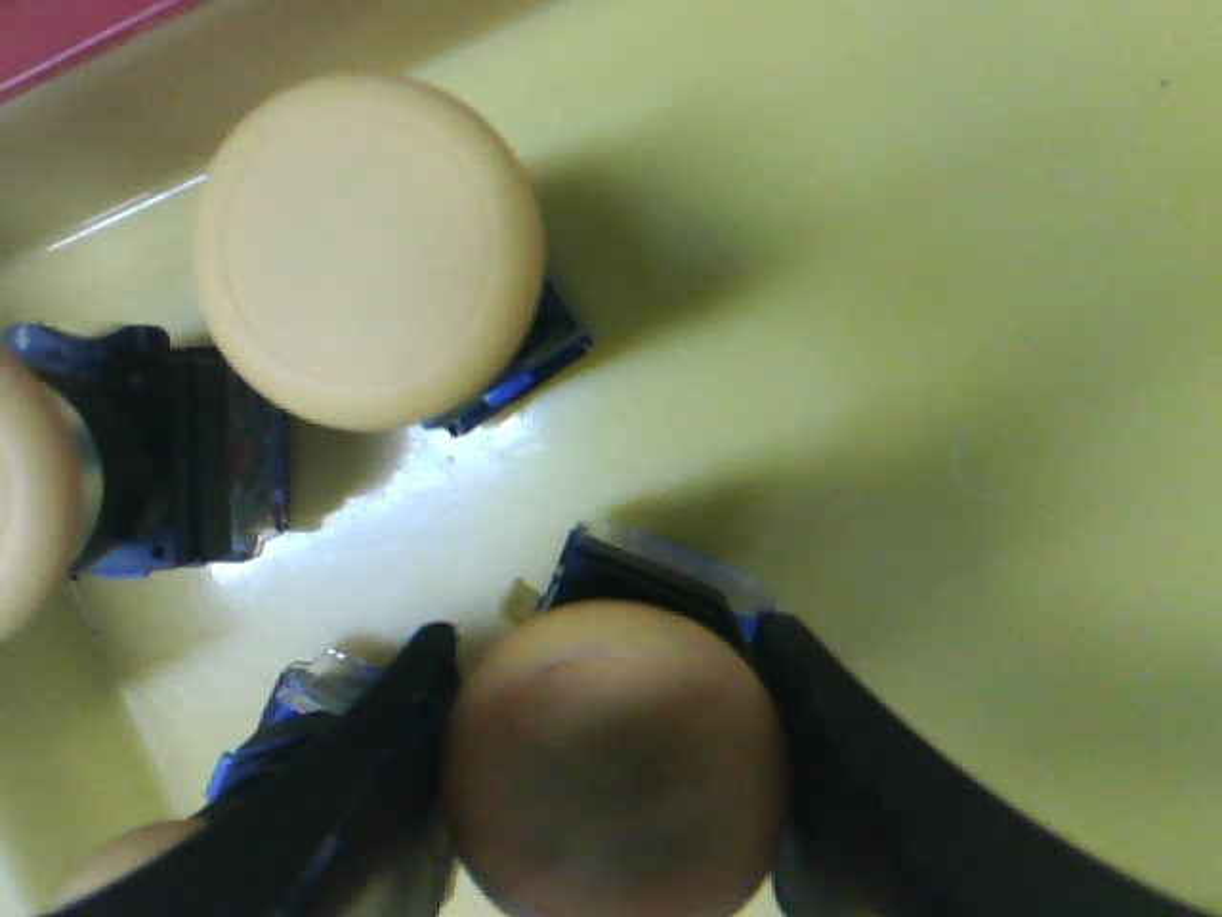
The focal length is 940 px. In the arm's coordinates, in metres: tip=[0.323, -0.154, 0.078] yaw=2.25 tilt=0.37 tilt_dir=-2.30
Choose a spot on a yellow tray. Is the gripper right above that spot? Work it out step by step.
Yellow tray: pixel (884, 253)
Going straight down, the gripper lands at: (629, 694)
Gap right in the picture ≈ 0.045 m
Gap up in the picture ≈ 0.065 m
Picture right, in the arm's axes = (cos(yaw), sin(yaw)) = (cos(2.25), sin(2.25)) = (-0.628, 0.778)
Picture up, in the arm's axes = (-sin(yaw), cos(yaw)) = (-0.778, -0.628)
Move = gap right * picture right + gap up * picture up = 0.045 * (-0.628, 0.778) + 0.065 * (-0.778, -0.628) = (-0.079, -0.006) m
Target = tip + move = (0.323, -0.154) + (-0.079, -0.006) = (0.244, -0.160) m
Length of the move = sqrt((-0.079)^2 + (-0.006)^2) = 0.079 m
Lined up (within 0.02 m)? 0.079 >= 0.02, so no
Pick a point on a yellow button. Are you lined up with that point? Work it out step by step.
Yellow button: pixel (371, 237)
Going straight down, the gripper lands at: (629, 694)
Gap right in the picture ≈ -0.026 m
Gap up in the picture ≈ 0.053 m
Picture right, in the arm's axes = (cos(yaw), sin(yaw)) = (cos(2.25), sin(2.25)) = (-0.628, 0.778)
Picture up, in the arm's axes = (-sin(yaw), cos(yaw)) = (-0.778, -0.628)
Move = gap right * picture right + gap up * picture up = -0.026 * (-0.628, 0.778) + 0.053 * (-0.778, -0.628) = (-0.025, -0.054) m
Target = tip + move = (0.323, -0.154) + (-0.025, -0.054) = (0.298, -0.208) m
Length of the move = sqrt((-0.025)^2 + (-0.054)^2) = 0.060 m
Lined up (within 0.02 m)? 0.060 >= 0.02, so no
